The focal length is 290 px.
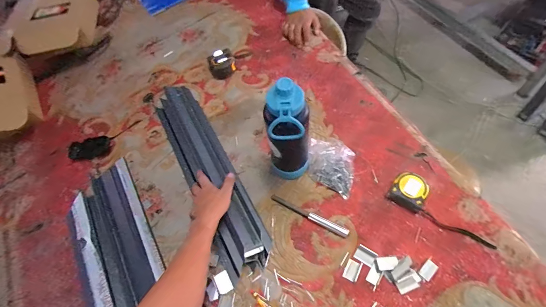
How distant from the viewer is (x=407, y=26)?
6.699 feet

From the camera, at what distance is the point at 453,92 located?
5.959ft

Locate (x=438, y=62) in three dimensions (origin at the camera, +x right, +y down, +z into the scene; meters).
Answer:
(1.080, -0.594, 1.899)

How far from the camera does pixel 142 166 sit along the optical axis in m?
0.797

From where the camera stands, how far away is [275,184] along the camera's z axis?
73.5 centimetres

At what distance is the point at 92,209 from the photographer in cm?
69.8

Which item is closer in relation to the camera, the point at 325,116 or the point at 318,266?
the point at 318,266

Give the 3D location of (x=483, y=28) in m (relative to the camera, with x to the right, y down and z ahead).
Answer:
(1.387, -0.825, 1.911)

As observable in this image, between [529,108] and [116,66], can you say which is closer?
[116,66]

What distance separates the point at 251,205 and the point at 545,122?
1.713 metres

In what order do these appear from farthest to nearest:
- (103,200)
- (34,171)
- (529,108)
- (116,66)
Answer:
1. (529,108)
2. (116,66)
3. (34,171)
4. (103,200)

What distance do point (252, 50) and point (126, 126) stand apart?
0.457 m

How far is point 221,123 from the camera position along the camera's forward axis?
836 millimetres

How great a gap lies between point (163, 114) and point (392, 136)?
2.083ft

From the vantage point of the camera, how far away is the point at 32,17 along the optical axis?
3.213 ft

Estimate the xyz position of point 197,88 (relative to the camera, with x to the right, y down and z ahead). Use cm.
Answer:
(-23.4, -20.1, 90.4)

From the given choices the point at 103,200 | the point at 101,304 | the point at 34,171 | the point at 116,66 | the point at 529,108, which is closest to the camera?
the point at 101,304

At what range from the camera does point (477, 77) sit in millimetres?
1773

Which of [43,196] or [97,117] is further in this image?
[97,117]

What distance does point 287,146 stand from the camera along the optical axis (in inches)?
25.77

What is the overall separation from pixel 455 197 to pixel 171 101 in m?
0.767

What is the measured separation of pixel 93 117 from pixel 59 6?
1.502ft

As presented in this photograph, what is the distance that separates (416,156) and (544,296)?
358 millimetres
